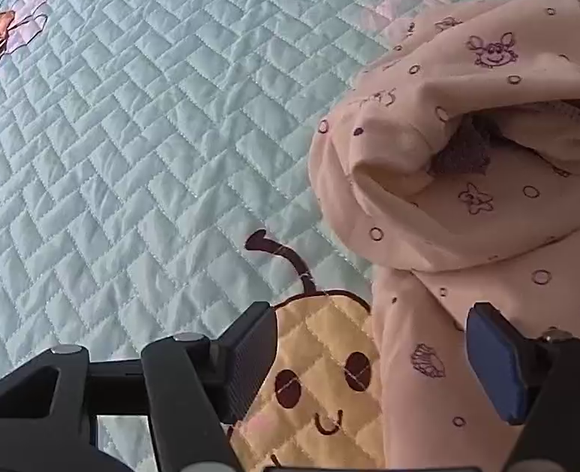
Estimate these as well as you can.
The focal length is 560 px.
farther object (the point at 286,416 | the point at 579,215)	the point at 286,416
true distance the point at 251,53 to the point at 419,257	169 mm
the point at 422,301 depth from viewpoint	170 mm
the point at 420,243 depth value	160 mm
